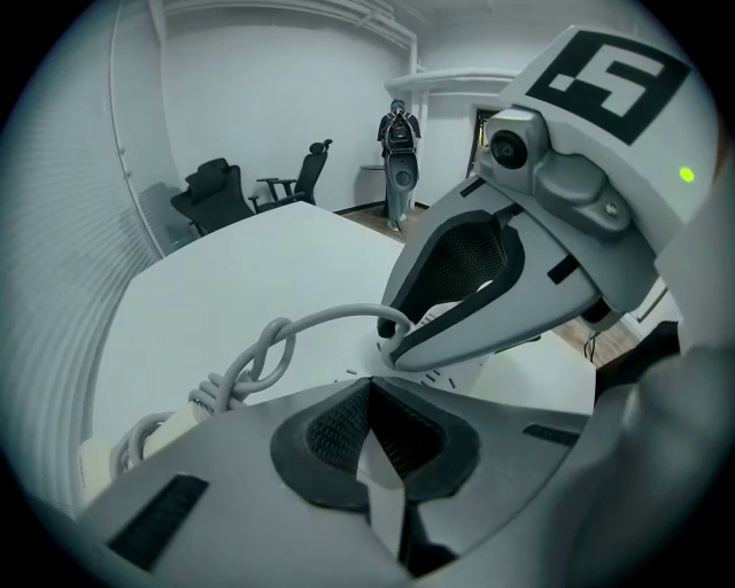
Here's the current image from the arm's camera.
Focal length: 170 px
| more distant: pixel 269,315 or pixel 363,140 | Pixel 363,140 |
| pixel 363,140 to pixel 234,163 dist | 1.78 m |
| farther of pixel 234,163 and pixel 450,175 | Pixel 450,175 |
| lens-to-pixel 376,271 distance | 0.27 m |
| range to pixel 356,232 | 0.36 m |
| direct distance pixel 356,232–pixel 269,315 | 0.25 m |
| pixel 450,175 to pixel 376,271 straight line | 2.99 m |
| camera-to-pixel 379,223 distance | 2.43 m |
